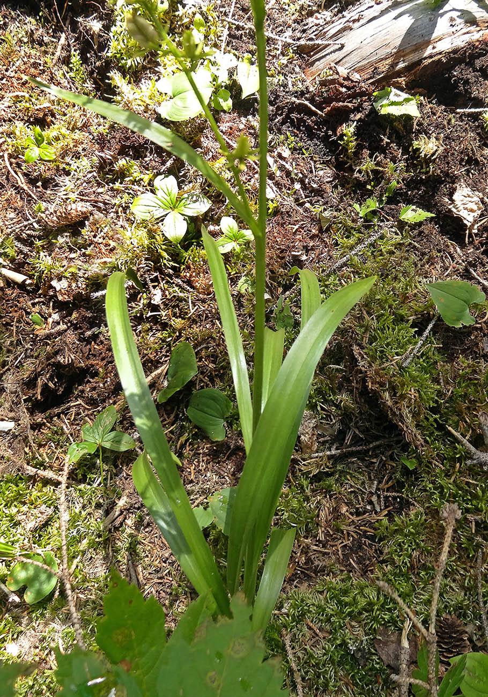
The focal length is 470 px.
Question: Not the length, the width: how wide is the pine cone near (451,638)?
Answer: Approximately 2.4 cm

Question: The small green seedling near (101,438) — how wide is it in reality?
Answer: Approximately 6.0 cm

Question: Which sits further from the lens, the long narrow green leaf near (159,442) or the plant stem near (263,217)?
Answer: The long narrow green leaf

Question: If you measured the pine cone near (451,638) with a tape, what would you get along its longest side?
Answer: Approximately 3.8 cm

